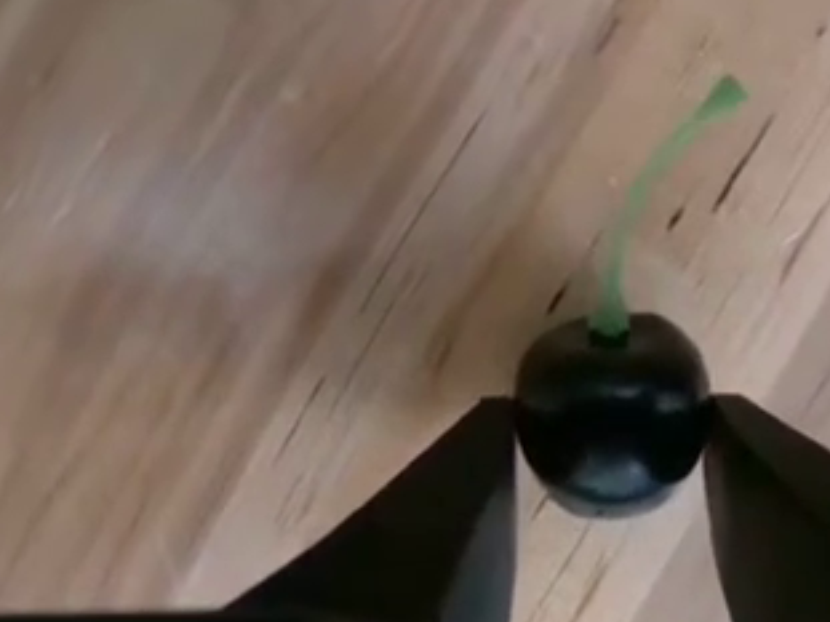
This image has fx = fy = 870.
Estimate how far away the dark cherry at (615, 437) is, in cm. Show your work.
Real size ≈ 2.1 cm
Opposite edges: (607, 337), (622, 515)
Apparent size = √((622 − 607)² + (515 − 337)²) = 179 px
Depth = focal length × real size ÷ apparent size = 870 × 2.1 ÷ 179 = 10.2 cm
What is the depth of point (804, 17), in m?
0.114
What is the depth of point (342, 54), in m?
0.106
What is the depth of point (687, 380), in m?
0.103
